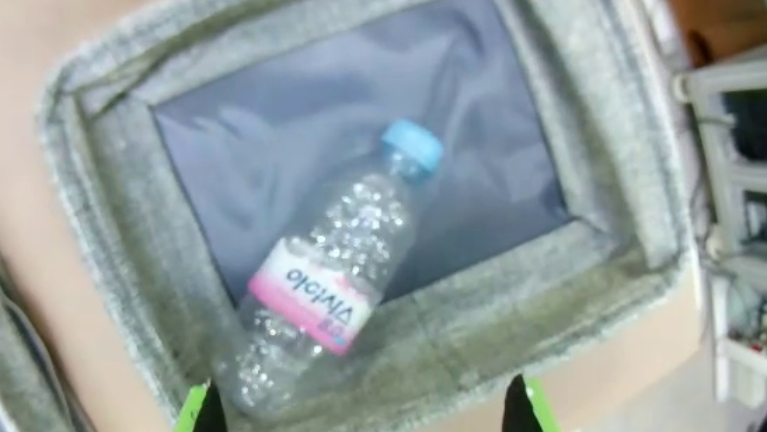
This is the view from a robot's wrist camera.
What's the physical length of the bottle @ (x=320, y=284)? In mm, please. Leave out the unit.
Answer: 167
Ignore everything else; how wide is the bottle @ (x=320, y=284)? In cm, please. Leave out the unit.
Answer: 5.8
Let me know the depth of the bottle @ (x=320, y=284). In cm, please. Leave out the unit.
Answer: 24.6
